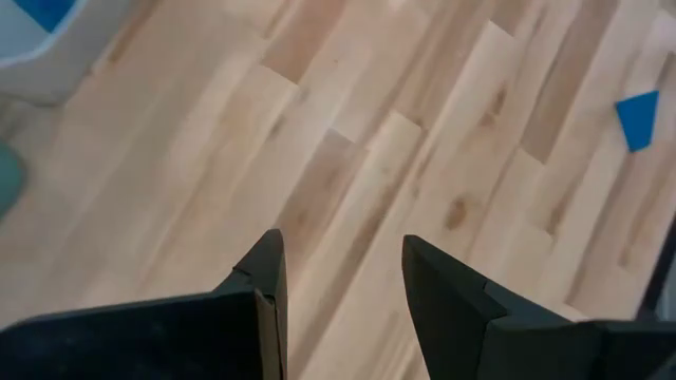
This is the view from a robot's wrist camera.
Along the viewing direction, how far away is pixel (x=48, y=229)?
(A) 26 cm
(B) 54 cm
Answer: (A)
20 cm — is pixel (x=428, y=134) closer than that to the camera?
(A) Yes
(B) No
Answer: (B)
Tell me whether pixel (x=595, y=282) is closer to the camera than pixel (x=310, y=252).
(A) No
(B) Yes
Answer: (A)
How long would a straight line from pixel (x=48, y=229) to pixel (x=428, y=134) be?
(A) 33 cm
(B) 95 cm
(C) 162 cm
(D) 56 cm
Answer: (A)
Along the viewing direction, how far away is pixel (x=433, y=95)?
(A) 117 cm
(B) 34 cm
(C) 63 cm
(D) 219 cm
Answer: (B)
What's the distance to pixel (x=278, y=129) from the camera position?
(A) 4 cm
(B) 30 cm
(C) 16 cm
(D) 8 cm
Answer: (B)
